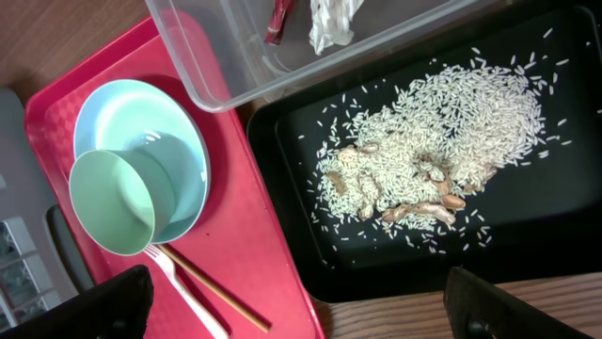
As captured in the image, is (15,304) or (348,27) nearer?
(348,27)

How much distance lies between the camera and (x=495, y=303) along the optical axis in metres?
0.071

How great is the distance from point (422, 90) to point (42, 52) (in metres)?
0.440

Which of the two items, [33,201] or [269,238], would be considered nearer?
[269,238]

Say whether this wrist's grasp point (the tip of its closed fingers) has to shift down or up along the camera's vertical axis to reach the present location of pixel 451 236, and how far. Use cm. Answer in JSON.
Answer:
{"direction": "down", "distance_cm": 2.5}

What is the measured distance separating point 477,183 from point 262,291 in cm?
24.3

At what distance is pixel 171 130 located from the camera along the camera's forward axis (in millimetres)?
326

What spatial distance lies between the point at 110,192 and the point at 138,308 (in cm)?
32.8

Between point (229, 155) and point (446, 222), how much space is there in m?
0.215

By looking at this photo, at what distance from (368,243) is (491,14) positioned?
206mm

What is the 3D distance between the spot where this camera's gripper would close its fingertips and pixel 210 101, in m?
0.143

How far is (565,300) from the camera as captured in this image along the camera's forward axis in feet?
0.811

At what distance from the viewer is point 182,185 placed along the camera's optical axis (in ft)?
1.112

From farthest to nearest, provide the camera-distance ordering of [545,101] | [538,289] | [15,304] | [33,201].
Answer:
[33,201], [15,304], [538,289], [545,101]

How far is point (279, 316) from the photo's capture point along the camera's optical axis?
0.341 meters

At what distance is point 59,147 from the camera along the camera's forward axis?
395mm

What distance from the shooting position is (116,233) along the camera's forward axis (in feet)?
1.154

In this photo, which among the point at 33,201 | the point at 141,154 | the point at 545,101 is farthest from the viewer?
the point at 33,201

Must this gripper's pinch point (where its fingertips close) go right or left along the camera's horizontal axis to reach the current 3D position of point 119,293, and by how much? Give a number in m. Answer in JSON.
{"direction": "left", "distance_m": 0.046}

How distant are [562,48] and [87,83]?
455 mm

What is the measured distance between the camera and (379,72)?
251 mm

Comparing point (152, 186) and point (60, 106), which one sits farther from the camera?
point (60, 106)

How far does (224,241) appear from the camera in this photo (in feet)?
1.123

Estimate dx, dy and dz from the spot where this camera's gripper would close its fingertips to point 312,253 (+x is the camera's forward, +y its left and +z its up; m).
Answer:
(0.211, -0.015, -0.050)

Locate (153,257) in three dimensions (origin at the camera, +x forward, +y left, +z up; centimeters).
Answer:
(37.5, 17.8, -11.0)

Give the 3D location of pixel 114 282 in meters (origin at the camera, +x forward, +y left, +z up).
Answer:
(0.077, 0.047, -0.029)

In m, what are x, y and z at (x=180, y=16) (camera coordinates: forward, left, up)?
(0.207, 0.081, 0.104)
